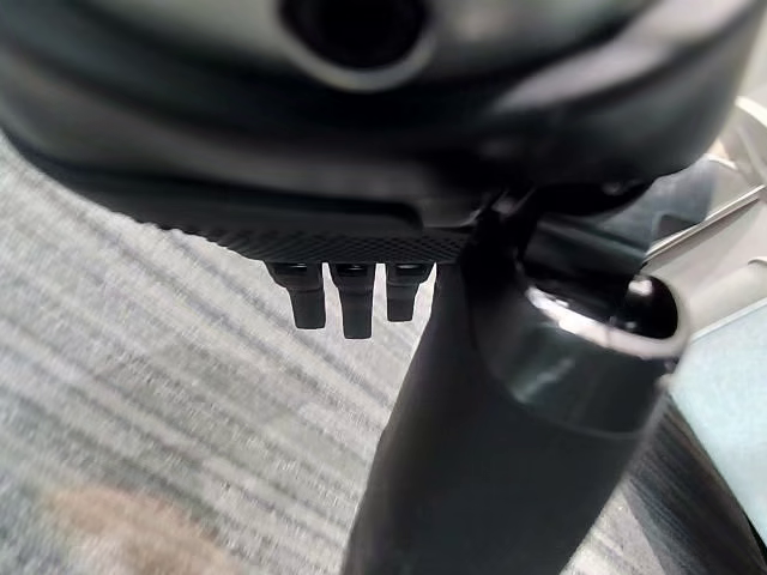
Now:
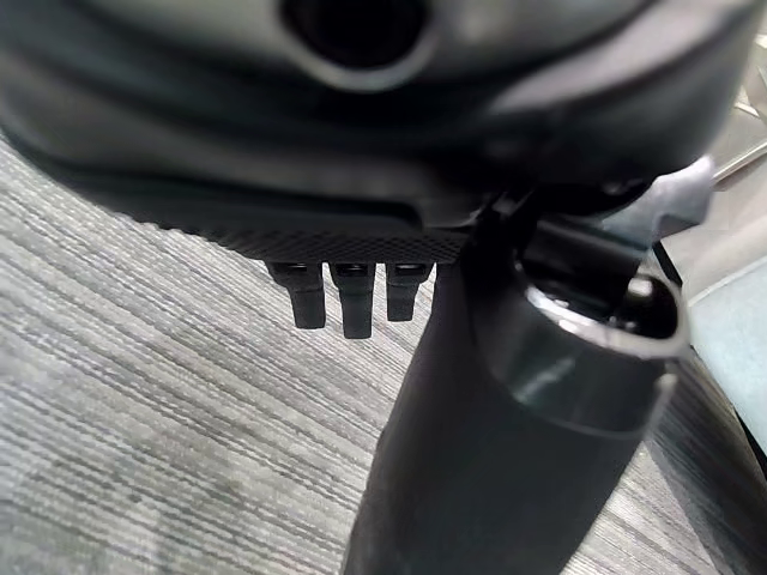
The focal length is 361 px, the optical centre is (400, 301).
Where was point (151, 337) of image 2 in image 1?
[74, 381]
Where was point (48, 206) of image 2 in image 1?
out of view
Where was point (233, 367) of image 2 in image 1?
[165, 416]
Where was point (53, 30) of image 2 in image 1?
on the gripper
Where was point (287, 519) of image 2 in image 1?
out of view
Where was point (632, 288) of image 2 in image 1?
on the gripper
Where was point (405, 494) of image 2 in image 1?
on the gripper
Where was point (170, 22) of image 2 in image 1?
on the gripper
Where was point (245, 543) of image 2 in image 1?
out of view
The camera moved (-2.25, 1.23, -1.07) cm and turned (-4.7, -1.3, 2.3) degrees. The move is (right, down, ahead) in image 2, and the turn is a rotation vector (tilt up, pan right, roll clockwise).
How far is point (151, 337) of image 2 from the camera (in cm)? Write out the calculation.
Match in image 1: (74, 381)
Lens distortion: small
With the camera's turn undone = (74, 381) rotated by (4.7, 1.3, -2.3) degrees = (96, 361)
Disparity in x = 96 - 151 = -55 px
Pixels from centre = 96 - 400 = -304 px
Depth = (focal length × move right - pixels from centre × move ahead) / disparity = (361 × (-2.25) - (-304) × (-1.07)) / (-55) = (-812.25 - 325.28) / (-55) = -1137.53 / (-55) = 20.7 cm
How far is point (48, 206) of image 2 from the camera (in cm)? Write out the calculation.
Match in image 1: out of view, so can't triangulate
Estimated depth ≈ 19.9 cm
